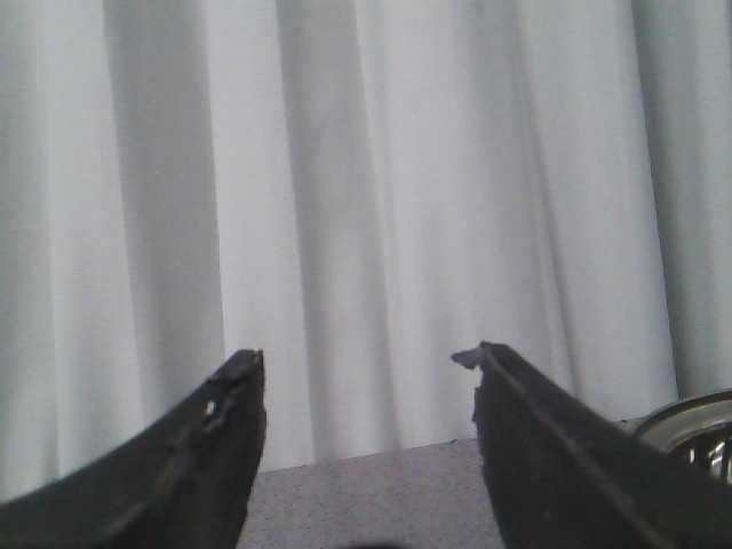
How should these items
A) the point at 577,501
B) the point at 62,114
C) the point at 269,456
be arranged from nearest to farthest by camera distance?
the point at 577,501 < the point at 62,114 < the point at 269,456

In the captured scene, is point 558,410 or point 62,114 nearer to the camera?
point 558,410

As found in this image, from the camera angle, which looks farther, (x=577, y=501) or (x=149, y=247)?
(x=149, y=247)

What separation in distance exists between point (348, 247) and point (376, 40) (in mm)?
228

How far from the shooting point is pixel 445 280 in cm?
62.2

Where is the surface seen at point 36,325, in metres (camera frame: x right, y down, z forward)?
(-0.359, 0.080, 0.618)

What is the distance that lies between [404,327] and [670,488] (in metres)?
0.572

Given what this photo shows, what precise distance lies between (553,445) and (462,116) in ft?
1.833

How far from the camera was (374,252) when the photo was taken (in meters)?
0.634

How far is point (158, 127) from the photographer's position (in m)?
0.598

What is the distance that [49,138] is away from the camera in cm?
58.2

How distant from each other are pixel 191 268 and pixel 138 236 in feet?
0.206

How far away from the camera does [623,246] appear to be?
2.038ft

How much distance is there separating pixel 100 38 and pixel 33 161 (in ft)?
0.492

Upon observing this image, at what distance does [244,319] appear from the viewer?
1.991ft

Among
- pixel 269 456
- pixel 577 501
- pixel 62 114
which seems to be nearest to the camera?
pixel 577 501

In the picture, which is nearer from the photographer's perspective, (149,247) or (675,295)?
(149,247)

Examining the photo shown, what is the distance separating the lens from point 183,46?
0.601 m

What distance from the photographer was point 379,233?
0.634 meters

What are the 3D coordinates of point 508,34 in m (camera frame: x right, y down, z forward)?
(0.153, -0.234, 0.613)

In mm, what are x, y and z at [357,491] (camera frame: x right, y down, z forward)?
(-9, 237, 560)

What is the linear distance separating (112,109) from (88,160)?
0.058 m

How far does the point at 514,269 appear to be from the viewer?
616mm
